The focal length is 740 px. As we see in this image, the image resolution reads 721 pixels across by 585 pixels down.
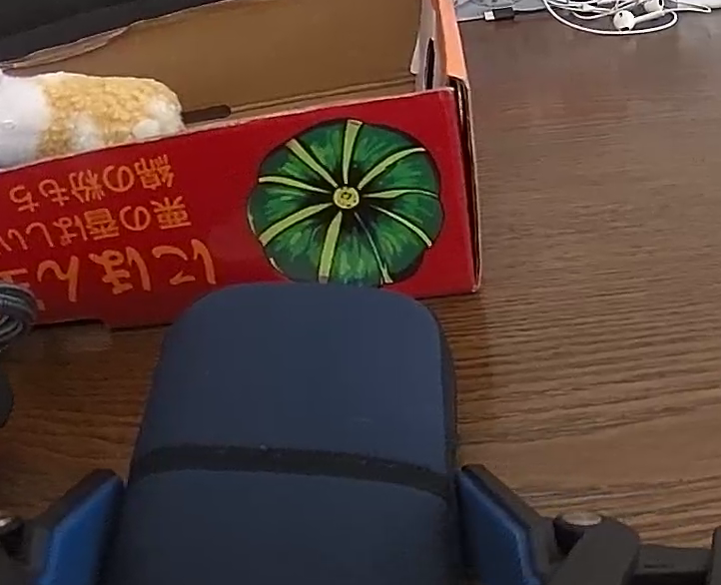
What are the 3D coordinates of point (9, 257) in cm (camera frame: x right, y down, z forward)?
(-12.2, -1.3, 23.9)

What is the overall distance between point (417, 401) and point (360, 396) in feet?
0.04

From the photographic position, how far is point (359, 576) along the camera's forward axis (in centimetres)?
11.0

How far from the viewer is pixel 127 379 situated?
9.20 inches

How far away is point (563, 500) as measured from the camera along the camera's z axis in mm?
166

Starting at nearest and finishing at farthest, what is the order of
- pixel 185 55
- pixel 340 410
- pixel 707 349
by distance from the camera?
pixel 340 410, pixel 707 349, pixel 185 55

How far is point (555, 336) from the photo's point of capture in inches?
8.52

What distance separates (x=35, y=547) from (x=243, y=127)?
0.14 meters

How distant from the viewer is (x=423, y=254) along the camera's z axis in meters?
0.23

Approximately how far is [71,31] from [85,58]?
0.665 ft

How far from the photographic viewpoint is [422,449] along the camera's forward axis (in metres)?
0.13

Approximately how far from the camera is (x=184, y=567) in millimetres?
109

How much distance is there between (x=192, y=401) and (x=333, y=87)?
0.33 meters

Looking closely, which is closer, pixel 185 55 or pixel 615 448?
pixel 615 448

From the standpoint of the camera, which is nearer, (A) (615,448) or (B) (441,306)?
(A) (615,448)

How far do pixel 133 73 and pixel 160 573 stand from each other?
15.11 inches

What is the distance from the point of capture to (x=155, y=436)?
0.13 m

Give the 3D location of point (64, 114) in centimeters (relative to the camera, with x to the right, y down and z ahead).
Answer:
(-14.1, -8.7, 33.1)

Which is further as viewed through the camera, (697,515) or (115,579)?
(697,515)

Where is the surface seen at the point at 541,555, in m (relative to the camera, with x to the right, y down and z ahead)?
(0.025, 0.035, 0.092)

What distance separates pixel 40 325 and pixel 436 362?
0.602ft

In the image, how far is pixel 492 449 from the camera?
184 mm

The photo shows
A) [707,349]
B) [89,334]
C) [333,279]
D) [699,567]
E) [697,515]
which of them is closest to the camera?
[699,567]
